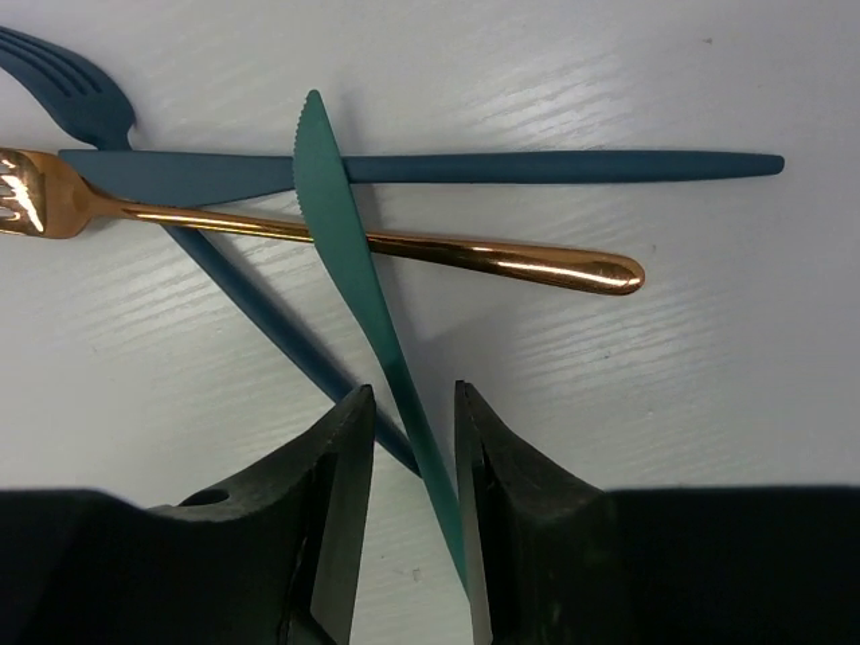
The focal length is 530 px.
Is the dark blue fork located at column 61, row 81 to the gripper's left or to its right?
left
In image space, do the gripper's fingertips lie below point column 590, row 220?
yes
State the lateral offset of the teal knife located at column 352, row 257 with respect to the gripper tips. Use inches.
left 0.7
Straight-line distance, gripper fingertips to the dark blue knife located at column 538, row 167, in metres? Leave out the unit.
0.070
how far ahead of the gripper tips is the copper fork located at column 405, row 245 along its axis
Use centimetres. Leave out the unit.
3.1
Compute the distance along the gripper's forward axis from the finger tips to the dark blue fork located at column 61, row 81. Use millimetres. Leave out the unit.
54
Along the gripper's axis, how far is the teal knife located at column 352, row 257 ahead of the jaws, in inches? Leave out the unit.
1.1
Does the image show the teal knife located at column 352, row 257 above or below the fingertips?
above
